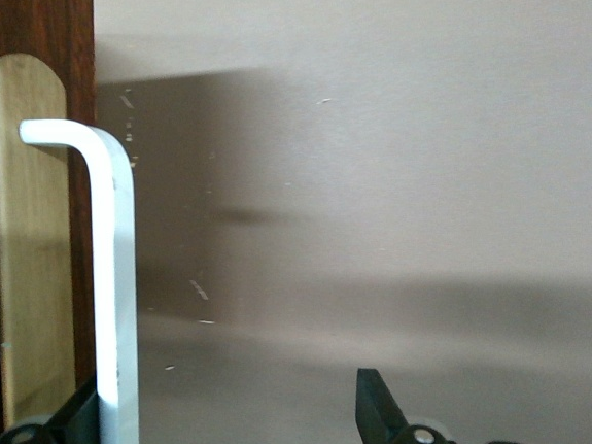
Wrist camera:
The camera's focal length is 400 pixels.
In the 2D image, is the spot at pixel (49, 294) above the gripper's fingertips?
Yes.
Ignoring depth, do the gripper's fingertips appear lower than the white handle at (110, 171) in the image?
Yes.
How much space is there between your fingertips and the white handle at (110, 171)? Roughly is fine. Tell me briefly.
Straight-line range from the fingertips to the white handle at (110, 171): 10 centimetres.
